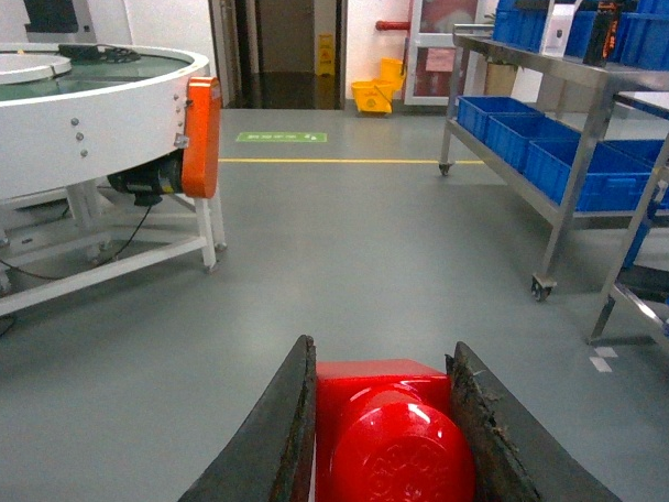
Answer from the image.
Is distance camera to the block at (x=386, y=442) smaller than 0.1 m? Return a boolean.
true

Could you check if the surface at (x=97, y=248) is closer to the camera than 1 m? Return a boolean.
false

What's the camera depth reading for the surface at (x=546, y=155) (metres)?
1.8 m

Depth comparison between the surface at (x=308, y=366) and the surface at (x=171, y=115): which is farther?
the surface at (x=171, y=115)

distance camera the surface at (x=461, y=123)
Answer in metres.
2.8 m

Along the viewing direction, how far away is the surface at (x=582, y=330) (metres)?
1.7 m

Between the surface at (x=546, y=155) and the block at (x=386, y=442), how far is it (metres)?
2.0 m

